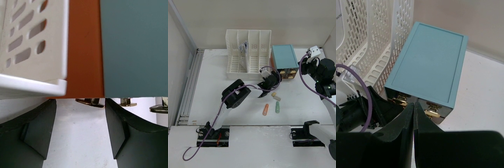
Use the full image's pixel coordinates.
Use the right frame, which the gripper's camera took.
- For this image, determine the depth of point column 488, row 113. Answer in m. Format: JSON
- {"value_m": 0.484}
- distance camera point column 337, row 41
Answer in m. Format: JSON
- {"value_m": 0.437}
- Tell me the distance from the viewpoint to point column 478, row 122. Answer in m. Format: JSON
- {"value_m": 0.466}
